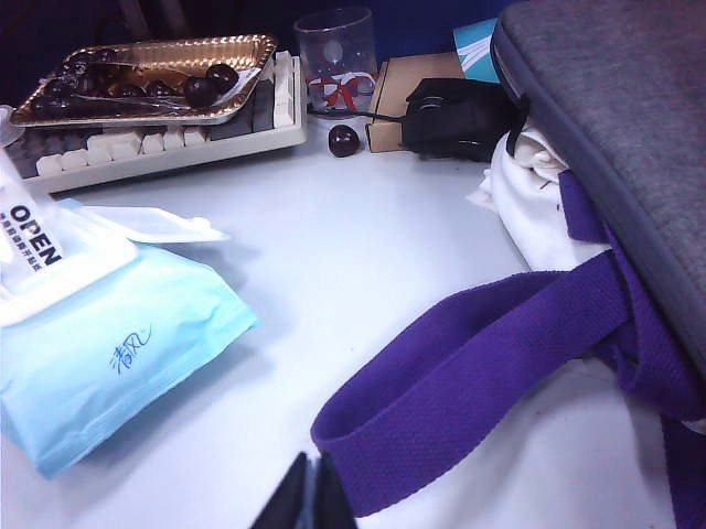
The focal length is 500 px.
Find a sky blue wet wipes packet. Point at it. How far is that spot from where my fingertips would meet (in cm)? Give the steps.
Where the fingertips would meet: pixel (312, 458), depth ≈ 9.6 cm
Sky blue wet wipes packet: pixel (92, 358), depth ≈ 23.7 cm
Ahead = object depth - fingertip depth = 23.7 - 9.6 = 14.1 cm
Right of the fingertips ≈ -11.7 cm
Down from the fingertips ≈ 0.8 cm
Total distance = √(ahead² + right² + down²) = √(14.1² + (-11.7)² + 0.8²) = 18.3 cm
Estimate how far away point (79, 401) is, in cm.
22.8
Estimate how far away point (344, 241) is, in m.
0.362
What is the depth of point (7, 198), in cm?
27.9
